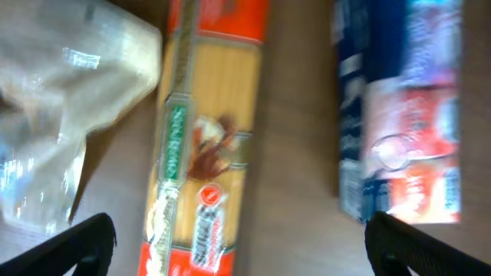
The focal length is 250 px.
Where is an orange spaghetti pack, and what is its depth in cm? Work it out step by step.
Pixel: (217, 27)
Endpoints: (155, 132), (249, 143)
Span in pixels = √((249 − 155)² + (143 − 132)²) = 95 px
Real span ≈ 8.2 cm
Depth = focal length × real span ÷ span in pixels = 250 × 8.2 ÷ 95 = 21.6 cm
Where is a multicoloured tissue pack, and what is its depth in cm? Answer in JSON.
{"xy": [397, 35], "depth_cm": 17.4}
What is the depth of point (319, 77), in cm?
23.9
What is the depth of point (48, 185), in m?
0.220
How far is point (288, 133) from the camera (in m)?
0.242
